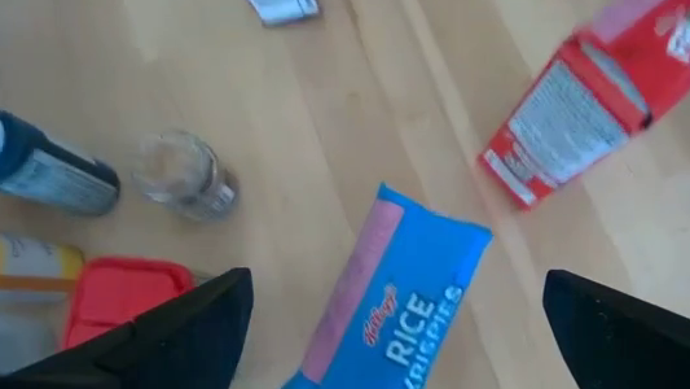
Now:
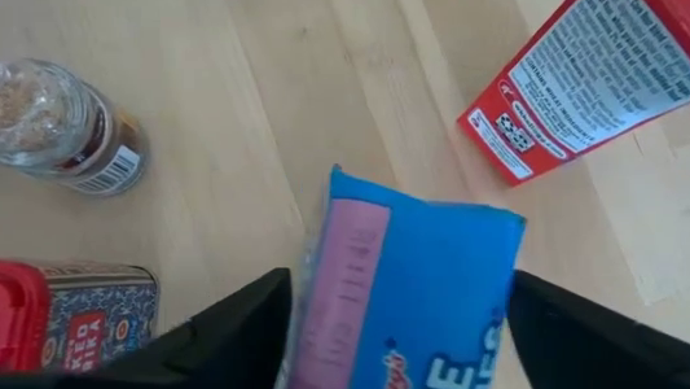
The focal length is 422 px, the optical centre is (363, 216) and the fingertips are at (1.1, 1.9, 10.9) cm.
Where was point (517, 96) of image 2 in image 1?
[515, 140]
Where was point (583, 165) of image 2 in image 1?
[585, 191]
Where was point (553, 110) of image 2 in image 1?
[540, 151]
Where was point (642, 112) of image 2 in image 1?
[595, 153]
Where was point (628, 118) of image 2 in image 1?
[588, 157]
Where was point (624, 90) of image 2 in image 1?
[580, 138]
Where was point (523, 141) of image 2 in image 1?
[525, 174]
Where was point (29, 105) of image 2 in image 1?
[173, 160]
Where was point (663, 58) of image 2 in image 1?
[596, 118]
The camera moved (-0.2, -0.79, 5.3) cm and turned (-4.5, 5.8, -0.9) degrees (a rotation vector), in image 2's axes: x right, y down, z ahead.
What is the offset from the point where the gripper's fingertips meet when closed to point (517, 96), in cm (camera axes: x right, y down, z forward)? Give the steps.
Match in image 1: (515, 140)
Lens distortion: small
With the camera's turn undone = (515, 140) rotated by (4.5, -5.8, 0.9) degrees = (472, 110)
Shift in x = 472 - 517 = -45 px
Pixels from centre = 472 - 363 = 109 px
Depth = (focal length * move right - pixels from centre * move ahead) / shift = (422 * (-0.2) - 109 * 5.3) / (-45) = (-84.4 - 577.7) / (-45) = -662.1 / (-45) = 14.7 cm
Right of the camera = (x - centre x) * depth / focal length = (517 - 363) * 14.7 / 422 = 5.4 cm
Down from the camera = (y - centre y) * depth / focal length = (96 - 216) * 14.7 / 422 = -4.2 cm
From the fingertips = (right, down, depth) - fingertips = (5.4, -4.2, 14.7) - (1.1, 1.9, 10.9) = (4.3, -6.1, 3.8) cm
Between the fingers? no
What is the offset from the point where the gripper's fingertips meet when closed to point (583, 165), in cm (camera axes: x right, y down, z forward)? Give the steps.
Match in image 1: (585, 191)
Lens distortion: small
With the camera's turn undone = (585, 191) rotated by (4.5, -5.8, 0.9) degrees = (535, 162)
Shift in x = 535 - 583 = -48 px
Pixels from centre = 535 - 363 = 172 px
Depth = (focal length * move right - pixels from centre * move ahead) / shift = (422 * (-0.2) - 172 * 5.3) / (-48) = (-84.4 - 911.6) / (-48) = -996 / (-48) = 20.8 cm
Right of the camera = (x - centre x) * depth / focal length = (583 - 363) * 20.8 / 422 = 10.8 cm
Down from the camera = (y - centre y) * depth / focal length = (165 - 216) * 20.8 / 422 = -2.5 cm
From the fingertips = (right, down, depth) - fingertips = (10.8, -2.5, 20.8) - (1.1, 1.9, 10.9) = (9.7, -4.4, 9.9) cm
Between the fingers? no
